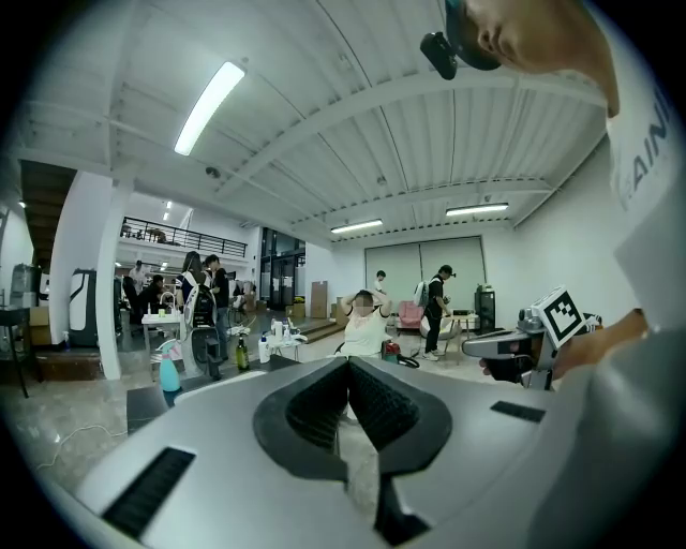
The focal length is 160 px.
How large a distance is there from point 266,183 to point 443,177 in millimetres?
2783

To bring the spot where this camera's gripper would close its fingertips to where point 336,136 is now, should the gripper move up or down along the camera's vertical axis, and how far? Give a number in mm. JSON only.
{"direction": "up", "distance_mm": 1629}

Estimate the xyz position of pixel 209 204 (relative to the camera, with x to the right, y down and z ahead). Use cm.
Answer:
(-230.4, -123.5, 212.3)

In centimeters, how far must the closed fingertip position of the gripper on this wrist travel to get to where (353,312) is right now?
155.4

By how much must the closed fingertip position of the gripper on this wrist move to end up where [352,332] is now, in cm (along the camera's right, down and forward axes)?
(5.3, 49.3, 142.4)

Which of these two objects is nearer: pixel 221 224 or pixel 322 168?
pixel 322 168

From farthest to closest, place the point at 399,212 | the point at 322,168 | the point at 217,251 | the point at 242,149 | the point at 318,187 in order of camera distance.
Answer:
the point at 217,251 → the point at 399,212 → the point at 318,187 → the point at 322,168 → the point at 242,149

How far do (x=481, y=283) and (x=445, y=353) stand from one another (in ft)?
7.935

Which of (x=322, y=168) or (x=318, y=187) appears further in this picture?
(x=318, y=187)

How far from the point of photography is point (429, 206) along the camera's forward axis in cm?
298.2

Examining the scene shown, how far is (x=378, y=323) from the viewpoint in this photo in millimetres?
1490

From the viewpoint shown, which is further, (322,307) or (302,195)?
(322,307)

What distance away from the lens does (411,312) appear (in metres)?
3.930

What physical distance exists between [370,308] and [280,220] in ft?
9.757

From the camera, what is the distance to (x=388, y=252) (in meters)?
4.724

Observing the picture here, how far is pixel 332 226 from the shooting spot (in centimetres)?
395.3

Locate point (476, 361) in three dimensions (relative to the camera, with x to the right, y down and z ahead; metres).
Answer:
(2.032, 1.323, 1.947)

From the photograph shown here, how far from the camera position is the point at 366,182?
7.664 feet

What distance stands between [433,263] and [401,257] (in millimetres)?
917

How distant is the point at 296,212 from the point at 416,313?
3.723m

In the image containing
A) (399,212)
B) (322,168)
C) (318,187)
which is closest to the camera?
(322,168)

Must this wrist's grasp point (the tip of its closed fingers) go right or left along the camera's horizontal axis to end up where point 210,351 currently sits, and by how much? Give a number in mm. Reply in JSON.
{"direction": "left", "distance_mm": 582}

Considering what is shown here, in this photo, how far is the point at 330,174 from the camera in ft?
6.997

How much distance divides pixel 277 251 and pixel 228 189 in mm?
3919

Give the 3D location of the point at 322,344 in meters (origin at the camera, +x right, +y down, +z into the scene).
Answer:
(-0.528, 1.502, 3.417)

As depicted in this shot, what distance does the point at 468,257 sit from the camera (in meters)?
3.692

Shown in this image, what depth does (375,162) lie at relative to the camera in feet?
6.201
